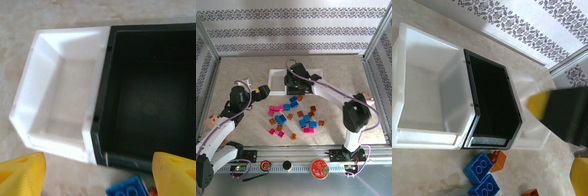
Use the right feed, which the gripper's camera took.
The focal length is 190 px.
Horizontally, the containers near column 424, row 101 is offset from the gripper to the left.
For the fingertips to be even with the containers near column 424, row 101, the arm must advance 9 in.
